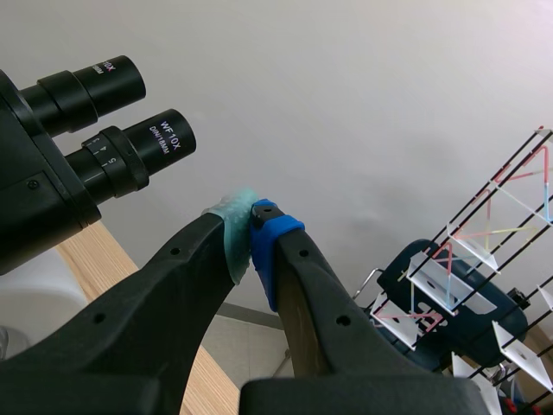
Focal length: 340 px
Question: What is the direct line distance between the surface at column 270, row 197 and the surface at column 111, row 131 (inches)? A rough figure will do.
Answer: 39

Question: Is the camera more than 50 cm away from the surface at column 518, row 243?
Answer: Yes.

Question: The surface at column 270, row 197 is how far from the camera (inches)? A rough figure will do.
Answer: 46

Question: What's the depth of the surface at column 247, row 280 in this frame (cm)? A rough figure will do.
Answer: 140

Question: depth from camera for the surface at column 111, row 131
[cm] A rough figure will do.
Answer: 17

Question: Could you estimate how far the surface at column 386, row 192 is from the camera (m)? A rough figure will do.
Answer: 1.18

